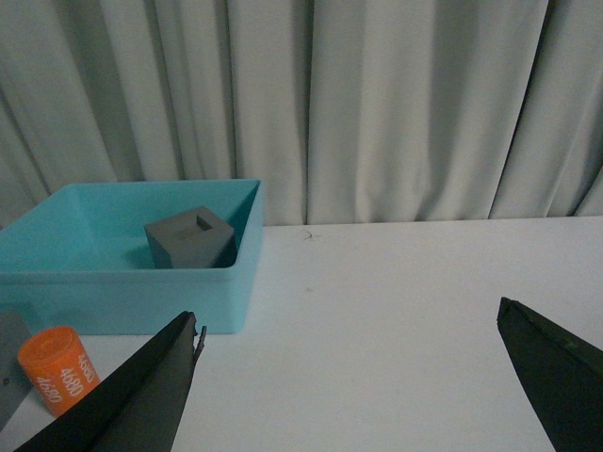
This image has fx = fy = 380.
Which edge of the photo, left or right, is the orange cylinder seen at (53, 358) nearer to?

Left

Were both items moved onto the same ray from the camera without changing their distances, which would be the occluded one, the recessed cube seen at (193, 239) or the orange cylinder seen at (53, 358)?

The recessed cube

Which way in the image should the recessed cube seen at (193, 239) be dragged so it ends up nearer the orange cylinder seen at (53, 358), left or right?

Left

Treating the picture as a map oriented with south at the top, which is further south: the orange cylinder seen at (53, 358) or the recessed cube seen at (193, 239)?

The recessed cube

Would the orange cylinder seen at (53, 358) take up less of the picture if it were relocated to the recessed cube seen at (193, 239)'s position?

Yes

